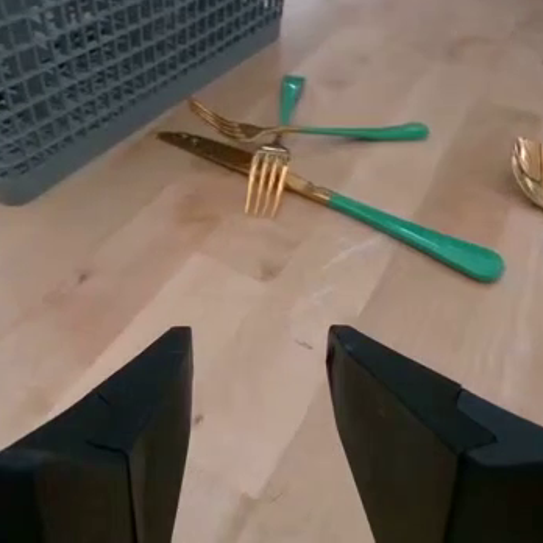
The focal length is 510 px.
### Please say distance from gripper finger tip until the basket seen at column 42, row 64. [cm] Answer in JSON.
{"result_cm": 22.8}

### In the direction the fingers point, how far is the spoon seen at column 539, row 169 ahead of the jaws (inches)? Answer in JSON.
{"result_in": 8.1}

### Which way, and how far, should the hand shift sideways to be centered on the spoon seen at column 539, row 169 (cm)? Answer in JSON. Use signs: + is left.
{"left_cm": -18.5}

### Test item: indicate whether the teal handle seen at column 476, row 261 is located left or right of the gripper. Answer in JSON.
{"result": "right"}

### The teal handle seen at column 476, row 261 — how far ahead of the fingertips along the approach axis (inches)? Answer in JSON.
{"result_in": 5.9}

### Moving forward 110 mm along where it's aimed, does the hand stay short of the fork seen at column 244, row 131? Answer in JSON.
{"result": true}

